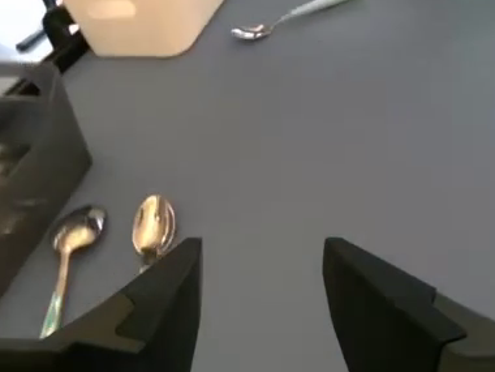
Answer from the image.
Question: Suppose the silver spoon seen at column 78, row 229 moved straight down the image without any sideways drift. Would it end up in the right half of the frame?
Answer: no

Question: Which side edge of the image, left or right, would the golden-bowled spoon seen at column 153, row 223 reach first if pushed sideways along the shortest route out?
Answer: left

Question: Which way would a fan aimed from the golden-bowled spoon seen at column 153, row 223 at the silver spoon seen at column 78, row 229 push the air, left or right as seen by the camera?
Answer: left

